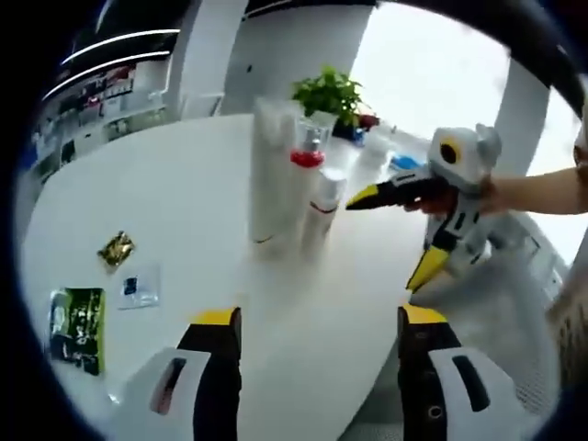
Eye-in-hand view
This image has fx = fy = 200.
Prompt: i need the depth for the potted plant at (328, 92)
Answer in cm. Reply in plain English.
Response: The z-distance from the camera to the potted plant at (328, 92) is 76.1 cm.

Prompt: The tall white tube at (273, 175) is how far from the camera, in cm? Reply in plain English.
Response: The tall white tube at (273, 175) has a depth from the camera of 18.3 cm.

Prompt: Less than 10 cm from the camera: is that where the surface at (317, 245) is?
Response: No.

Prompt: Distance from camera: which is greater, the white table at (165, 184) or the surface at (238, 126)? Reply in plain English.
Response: Between the white table at (165, 184) and the surface at (238, 126), the object deeper in the scene is the surface at (238, 126).

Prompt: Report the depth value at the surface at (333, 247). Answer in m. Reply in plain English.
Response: The camera is separated from the surface at (333, 247) by 0.300 m.

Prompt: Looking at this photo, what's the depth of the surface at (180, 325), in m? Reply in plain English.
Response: The surface at (180, 325) appears at a camera distance of 0.147 m.

